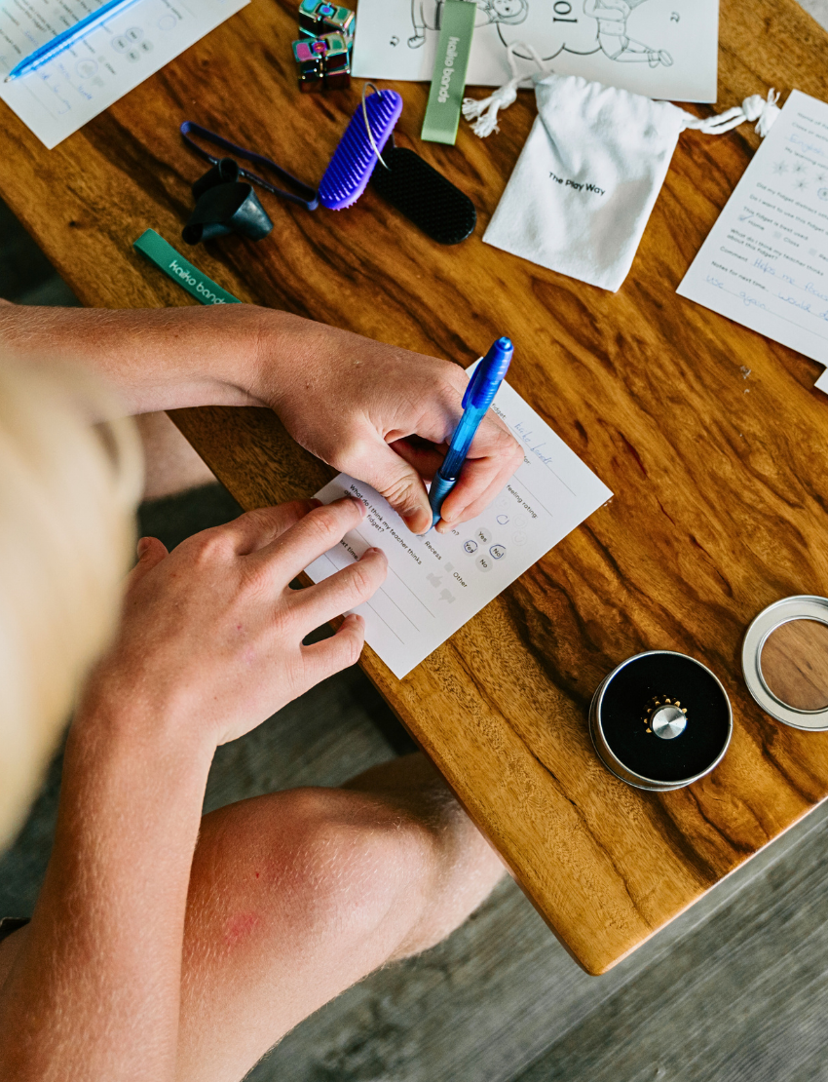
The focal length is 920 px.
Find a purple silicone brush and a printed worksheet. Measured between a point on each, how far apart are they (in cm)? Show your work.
Purple silicone brush: at (358, 149), depth ≈ 53.3 cm
Printed worksheet: at (470, 550), depth ≈ 49.9 cm
Difference across the image ≈ 23.9 cm
Depth difference = 53.3 − 49.9 = 3.4 cm
Straight-line distance = √(difference across the image² + depth difference²) = √(23.9² + 3.4²) = 24.1 cm
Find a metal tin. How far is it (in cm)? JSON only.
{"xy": [668, 735], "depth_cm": 45.1}
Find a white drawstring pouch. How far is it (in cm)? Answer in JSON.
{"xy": [591, 173], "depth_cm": 54.6}
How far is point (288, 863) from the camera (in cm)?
51.1
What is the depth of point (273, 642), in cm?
45.8
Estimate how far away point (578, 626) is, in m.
0.488
